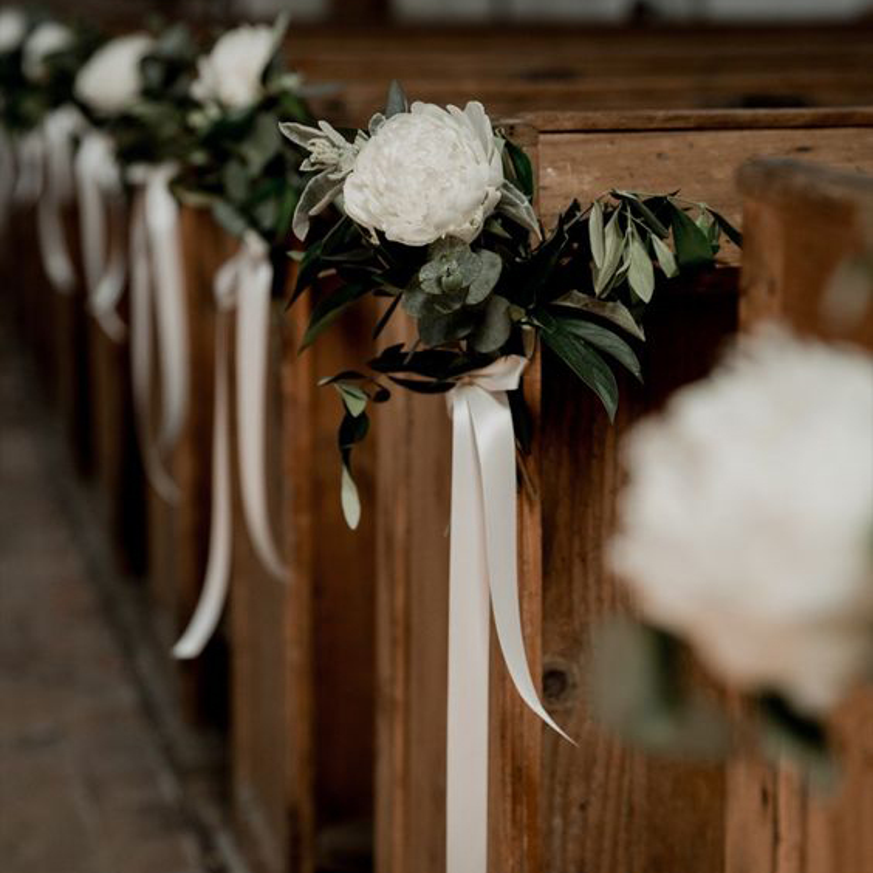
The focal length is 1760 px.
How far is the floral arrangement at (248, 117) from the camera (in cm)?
253.9
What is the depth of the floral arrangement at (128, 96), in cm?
309.0
